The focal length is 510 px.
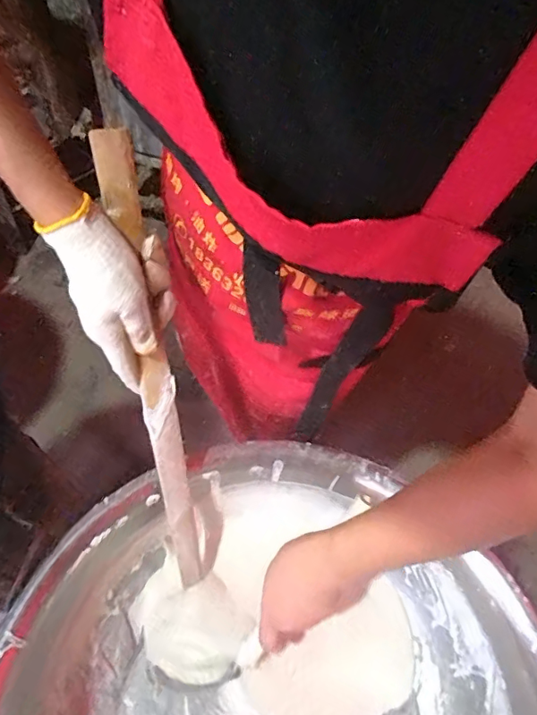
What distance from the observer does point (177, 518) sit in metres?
0.55

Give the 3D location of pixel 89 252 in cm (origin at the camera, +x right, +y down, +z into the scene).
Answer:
(-13.4, -7.9, 38.2)

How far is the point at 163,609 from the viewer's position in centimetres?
59.1

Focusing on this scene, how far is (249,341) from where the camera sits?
1.696ft

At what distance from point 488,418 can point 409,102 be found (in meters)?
0.42

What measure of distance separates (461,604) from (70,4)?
25.69 inches

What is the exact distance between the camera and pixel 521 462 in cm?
30.6

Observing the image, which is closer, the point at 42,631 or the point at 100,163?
the point at 100,163

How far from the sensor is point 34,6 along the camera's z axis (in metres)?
0.32

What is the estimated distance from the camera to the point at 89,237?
1.240 ft

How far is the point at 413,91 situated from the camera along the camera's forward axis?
22.3 centimetres

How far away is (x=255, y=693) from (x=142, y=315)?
1.492 ft

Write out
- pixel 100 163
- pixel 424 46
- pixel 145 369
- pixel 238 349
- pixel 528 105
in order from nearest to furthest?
pixel 528 105 < pixel 424 46 < pixel 100 163 < pixel 145 369 < pixel 238 349

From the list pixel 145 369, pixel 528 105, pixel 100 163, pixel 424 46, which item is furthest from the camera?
pixel 145 369

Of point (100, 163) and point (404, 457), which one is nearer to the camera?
point (100, 163)

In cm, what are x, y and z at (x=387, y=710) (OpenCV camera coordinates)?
(13.7, 40.4, 58.2)

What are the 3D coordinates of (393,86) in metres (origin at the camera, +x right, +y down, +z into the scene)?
(0.055, -0.120, 0.226)

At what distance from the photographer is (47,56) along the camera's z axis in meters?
0.34

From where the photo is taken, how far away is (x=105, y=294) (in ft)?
1.31

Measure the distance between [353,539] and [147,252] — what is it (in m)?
0.29

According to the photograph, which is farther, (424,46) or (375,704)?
(375,704)

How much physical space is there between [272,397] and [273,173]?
37.4 centimetres

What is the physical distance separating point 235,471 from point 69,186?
0.35 metres
